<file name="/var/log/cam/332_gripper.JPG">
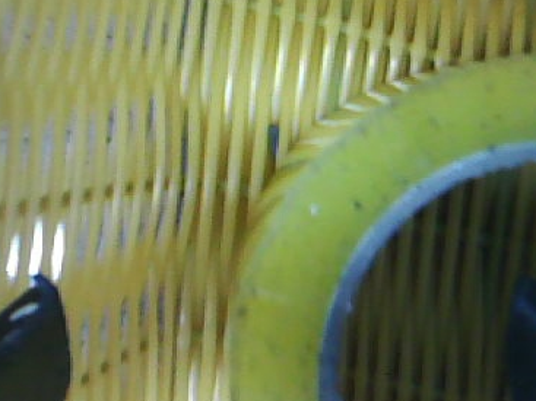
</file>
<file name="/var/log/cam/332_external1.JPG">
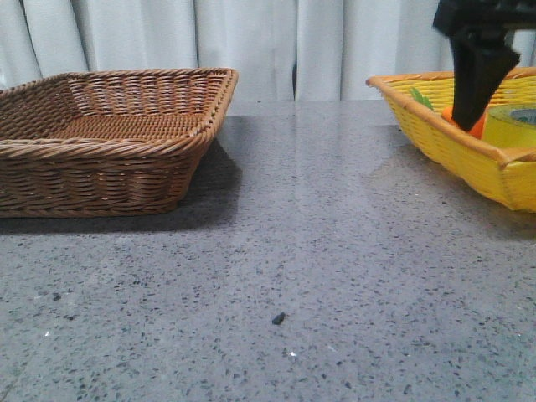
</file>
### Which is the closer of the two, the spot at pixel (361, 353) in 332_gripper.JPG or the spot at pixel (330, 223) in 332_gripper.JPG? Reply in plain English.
In the depth comparison of the spot at pixel (361, 353) in 332_gripper.JPG and the spot at pixel (330, 223) in 332_gripper.JPG, the closer one is the spot at pixel (330, 223) in 332_gripper.JPG.

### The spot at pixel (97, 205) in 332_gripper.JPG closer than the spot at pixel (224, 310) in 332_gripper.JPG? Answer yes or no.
yes

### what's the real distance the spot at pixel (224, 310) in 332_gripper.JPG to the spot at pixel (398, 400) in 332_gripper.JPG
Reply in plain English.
As the crow flies, the spot at pixel (224, 310) in 332_gripper.JPG to the spot at pixel (398, 400) in 332_gripper.JPG is 1.9 inches.

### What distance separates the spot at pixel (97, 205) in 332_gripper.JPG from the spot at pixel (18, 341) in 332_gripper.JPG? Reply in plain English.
distance from the spot at pixel (97, 205) in 332_gripper.JPG to the spot at pixel (18, 341) in 332_gripper.JPG is roughly 2.0 inches

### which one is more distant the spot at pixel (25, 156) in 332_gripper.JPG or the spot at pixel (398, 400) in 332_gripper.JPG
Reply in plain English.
Of the spot at pixel (25, 156) in 332_gripper.JPG and the spot at pixel (398, 400) in 332_gripper.JPG, the more remote from the camera is the spot at pixel (398, 400) in 332_gripper.JPG.

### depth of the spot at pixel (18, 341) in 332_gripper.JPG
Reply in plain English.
The distance from the camera to the spot at pixel (18, 341) in 332_gripper.JPG is 3.9 inches.

